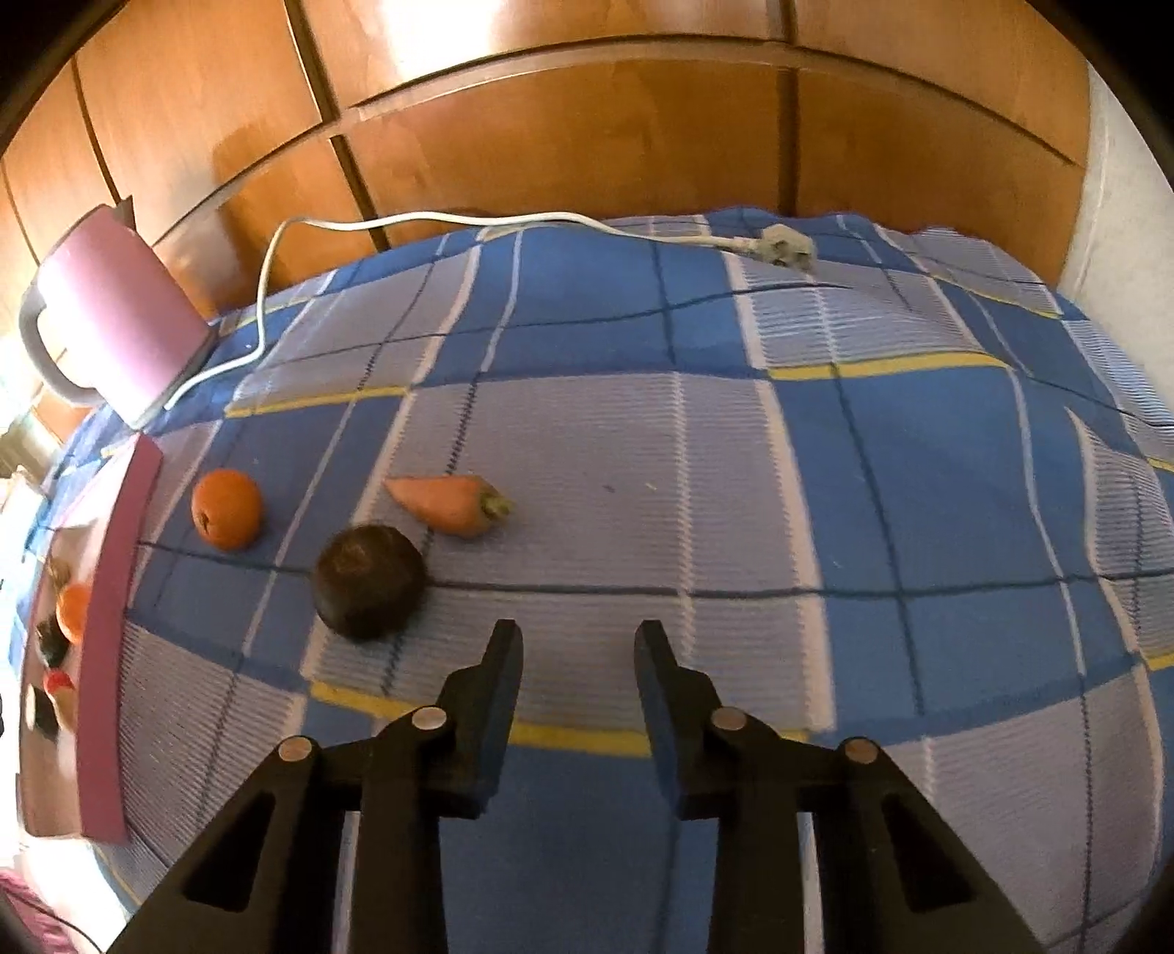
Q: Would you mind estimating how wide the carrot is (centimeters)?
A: 2.2
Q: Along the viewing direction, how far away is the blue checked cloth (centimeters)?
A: 15.5
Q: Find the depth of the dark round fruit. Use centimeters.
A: 13.5
